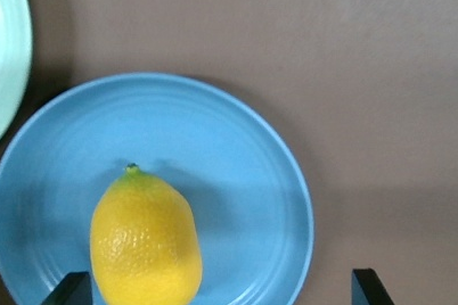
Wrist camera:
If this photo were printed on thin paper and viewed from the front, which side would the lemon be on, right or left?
Left.
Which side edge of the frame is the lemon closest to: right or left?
Left.
